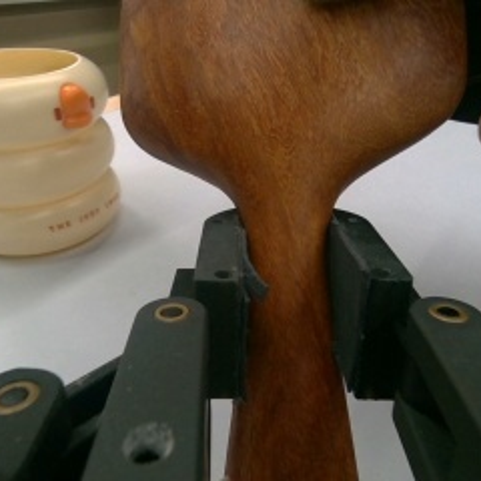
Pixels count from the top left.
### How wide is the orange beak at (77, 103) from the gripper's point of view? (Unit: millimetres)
~16mm.

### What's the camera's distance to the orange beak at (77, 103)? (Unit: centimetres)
~21.8cm.

